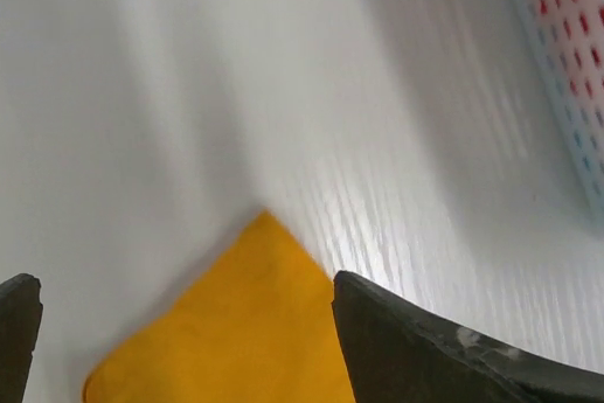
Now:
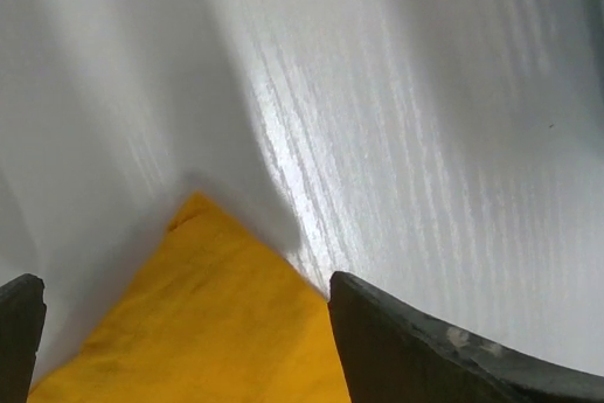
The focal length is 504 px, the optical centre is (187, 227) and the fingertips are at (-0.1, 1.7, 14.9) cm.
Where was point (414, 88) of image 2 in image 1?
[422, 157]
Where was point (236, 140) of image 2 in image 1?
[295, 178]
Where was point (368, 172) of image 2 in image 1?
[389, 211]
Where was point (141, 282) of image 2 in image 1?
[216, 270]
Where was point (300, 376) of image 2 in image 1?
[328, 368]
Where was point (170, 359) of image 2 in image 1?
[227, 337]
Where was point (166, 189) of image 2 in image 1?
[244, 205]
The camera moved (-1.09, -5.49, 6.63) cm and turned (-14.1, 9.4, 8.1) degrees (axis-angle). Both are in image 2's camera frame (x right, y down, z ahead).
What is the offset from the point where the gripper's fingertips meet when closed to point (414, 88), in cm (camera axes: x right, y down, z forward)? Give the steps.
Match in image 1: (422, 157)
Lens distortion: small
Without the rotation = (422, 157) rotated by (14.1, -9.4, -8.1) degrees = (320, 4)
Parallax in x = 320 − 414 = -94 px
Pixels from centre = 320 − 187 = 133 px
Depth = (focal length × move right − pixels from centre × move ahead) ÷ parallax = (504 × (-1.09) − 133 × 6.63) ÷ (-94) = (-549.36 − 881.79) ÷ (-94) = -1431.15 ÷ (-94) = 15.2 cm
Right of the camera = (x − centre x) × depth ÷ focal length = (414 − 187) × 15.2 ÷ 504 = 6.8 cm
Down from the camera = (y − centre y) × depth ÷ focal length = (88 − 227) × 15.2 ÷ 504 = -4.2 cm
From the fingertips = (right, down, depth) − fingertips = (6.8, -4.2, 15.2) − (-0.1, 1.7, 14.9) = (6.9, -5.9, 0.3) cm
Would closing now pinch that exact spot? no
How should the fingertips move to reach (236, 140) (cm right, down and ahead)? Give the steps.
Match in image 1: (295, 178)
Lens distortion: small
Without the rotation = (295, 178) rotated by (14.1, -9.4, -8.1) degrees = (197, 40)
Parallax in y = 40 − 140 = -100 px
Pixels from centre = 40 − 227 = -187 px
Depth = (focal length × move down − pixels from centre × move ahead) ÷ parallax = (504 × (-5.49) − (-187) × 6.63) ÷ (-100) = (-2766.96 − (-1239.81)) ÷ (-100) = -1527.15 ÷ (-100) = 15.3 cm
Right of the camera = (x − centre x) × depth ÷ focal length = (236 − 187) × 15.3 ÷ 504 = 1.5 cm
Down from the camera = (y − centre y) × depth ÷ focal length = (140 − 227) × 15.3 ÷ 504 = -2.6 cm
From the fingertips = (right, down, depth) − fingertips = (1.5, -2.6, 15.3) − (-0.1, 1.7, 14.9) = (1.6, -4.3, 0.4) cm
Would closing now pinch that exact spot? no
